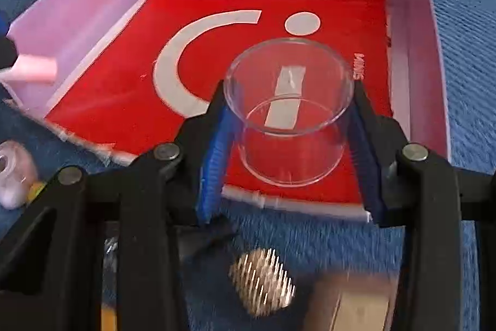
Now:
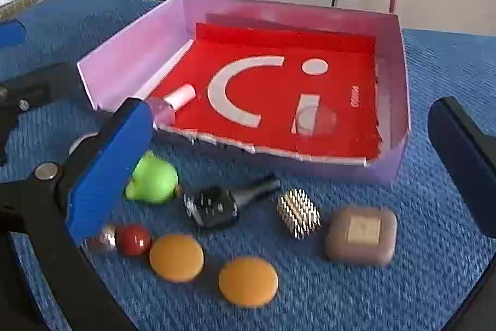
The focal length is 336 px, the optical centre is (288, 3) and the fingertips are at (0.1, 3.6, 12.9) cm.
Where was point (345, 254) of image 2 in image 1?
out of view
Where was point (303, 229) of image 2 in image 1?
[267, 308]
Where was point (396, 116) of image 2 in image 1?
[420, 97]
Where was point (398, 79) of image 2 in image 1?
[422, 41]
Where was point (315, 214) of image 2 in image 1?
[285, 287]
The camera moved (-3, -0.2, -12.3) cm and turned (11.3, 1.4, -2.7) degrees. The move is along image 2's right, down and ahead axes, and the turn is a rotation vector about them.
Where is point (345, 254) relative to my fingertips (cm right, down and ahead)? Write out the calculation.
Same point in image 1: out of view, so can't triangulate
Estimated depth ≈ 17.7 cm
Right of the camera ≈ 3.8 cm
Down from the camera ≈ 16.8 cm
From the fingertips = (right, down, depth) − fingertips = (3.8, 16.8, 17.7) − (0.1, 3.6, 12.9) = (3.7, 13.2, 4.8) cm
Is that point where the fingertips would close? no
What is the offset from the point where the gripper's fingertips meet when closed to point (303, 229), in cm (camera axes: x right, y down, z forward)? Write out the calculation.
Same point in image 1: (267, 308)
Lens distortion: too large to triangulate
Estimated depth ≈ 20.0 cm
Right of the camera ≈ 1.1 cm
Down from the camera ≈ 16.0 cm
From the fingertips = (right, down, depth) − fingertips = (1.1, 16.0, 20.0) − (0.1, 3.6, 12.9) = (1.0, 12.4, 7.1) cm
Is that point where the fingertips would close? no
